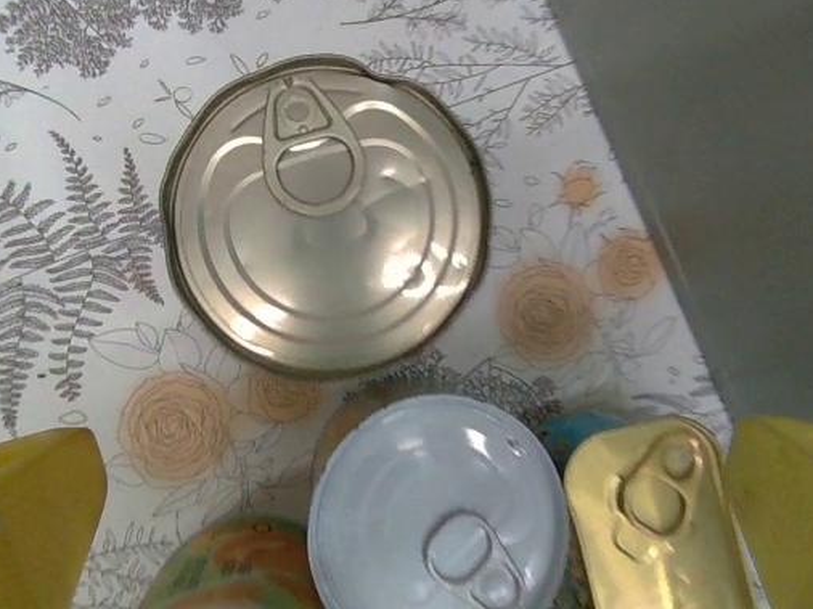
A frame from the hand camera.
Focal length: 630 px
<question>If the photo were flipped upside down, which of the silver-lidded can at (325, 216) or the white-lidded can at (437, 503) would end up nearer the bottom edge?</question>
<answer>the silver-lidded can</answer>
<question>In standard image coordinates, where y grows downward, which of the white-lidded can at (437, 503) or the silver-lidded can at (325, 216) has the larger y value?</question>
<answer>the white-lidded can</answer>
